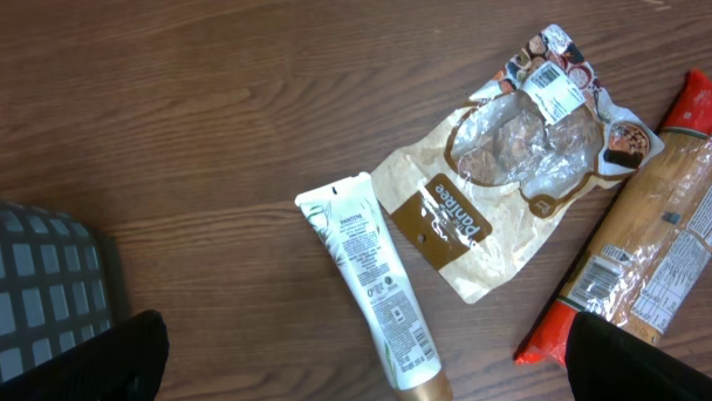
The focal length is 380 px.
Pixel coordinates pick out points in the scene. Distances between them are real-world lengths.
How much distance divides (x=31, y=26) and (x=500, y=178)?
535 mm

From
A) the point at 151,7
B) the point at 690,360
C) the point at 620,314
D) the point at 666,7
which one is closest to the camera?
the point at 620,314

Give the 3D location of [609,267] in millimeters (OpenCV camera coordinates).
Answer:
(215, 57, 317)

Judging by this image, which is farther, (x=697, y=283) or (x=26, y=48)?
(x=26, y=48)

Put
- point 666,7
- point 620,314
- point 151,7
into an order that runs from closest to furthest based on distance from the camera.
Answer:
point 620,314
point 666,7
point 151,7

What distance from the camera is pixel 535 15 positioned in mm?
375

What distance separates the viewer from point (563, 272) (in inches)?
13.76

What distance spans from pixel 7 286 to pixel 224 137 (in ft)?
0.69

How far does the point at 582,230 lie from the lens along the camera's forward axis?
0.35m

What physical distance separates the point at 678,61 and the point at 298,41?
374mm

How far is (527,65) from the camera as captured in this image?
34.1 cm

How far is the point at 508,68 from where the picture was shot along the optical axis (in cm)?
34.5

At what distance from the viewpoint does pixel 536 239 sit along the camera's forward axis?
0.34 m

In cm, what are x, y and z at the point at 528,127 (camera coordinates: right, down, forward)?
(15.4, -6.5, 33.5)

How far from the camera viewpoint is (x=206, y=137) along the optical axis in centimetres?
39.6

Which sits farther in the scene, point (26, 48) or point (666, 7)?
point (26, 48)

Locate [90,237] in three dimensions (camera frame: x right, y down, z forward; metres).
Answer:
(-0.244, 0.034, 0.351)

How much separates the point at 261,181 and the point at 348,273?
0.14 m

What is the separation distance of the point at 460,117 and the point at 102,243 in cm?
37.7

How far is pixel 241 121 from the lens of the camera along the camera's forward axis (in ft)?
1.29

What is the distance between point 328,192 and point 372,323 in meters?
0.12

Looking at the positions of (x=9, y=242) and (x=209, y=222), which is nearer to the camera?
(x=9, y=242)

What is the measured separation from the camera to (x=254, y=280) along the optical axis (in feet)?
1.24
